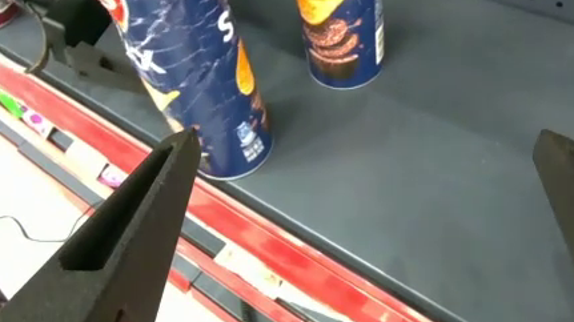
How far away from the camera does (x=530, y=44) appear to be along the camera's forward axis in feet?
1.173

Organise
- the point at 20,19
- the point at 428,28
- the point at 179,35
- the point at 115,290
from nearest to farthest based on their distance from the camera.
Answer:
the point at 115,290, the point at 179,35, the point at 428,28, the point at 20,19

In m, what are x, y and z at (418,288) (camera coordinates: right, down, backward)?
(0.080, 0.077, -0.254)

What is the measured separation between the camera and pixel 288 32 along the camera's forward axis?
42.0 cm

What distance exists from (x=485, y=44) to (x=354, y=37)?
0.432ft

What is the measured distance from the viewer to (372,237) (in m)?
0.277

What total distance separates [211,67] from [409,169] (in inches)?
5.91

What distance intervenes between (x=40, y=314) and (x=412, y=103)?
308 mm

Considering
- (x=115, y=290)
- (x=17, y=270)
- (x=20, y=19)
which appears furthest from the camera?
(x=17, y=270)

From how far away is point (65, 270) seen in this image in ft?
0.255

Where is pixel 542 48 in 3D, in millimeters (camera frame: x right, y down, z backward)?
(223, -98, -353)

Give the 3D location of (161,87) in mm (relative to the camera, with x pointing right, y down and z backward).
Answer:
(-70, -42, -254)

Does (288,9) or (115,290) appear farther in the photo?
(288,9)

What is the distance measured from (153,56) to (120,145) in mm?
181

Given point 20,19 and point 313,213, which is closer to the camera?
point 313,213

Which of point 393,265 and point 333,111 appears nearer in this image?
point 393,265

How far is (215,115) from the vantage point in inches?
10.70

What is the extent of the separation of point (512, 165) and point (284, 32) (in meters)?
0.243

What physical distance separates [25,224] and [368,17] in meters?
1.549

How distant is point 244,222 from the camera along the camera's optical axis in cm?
31.9

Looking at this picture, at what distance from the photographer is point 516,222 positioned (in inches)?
10.43

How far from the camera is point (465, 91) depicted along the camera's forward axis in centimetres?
33.5

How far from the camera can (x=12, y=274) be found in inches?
55.88
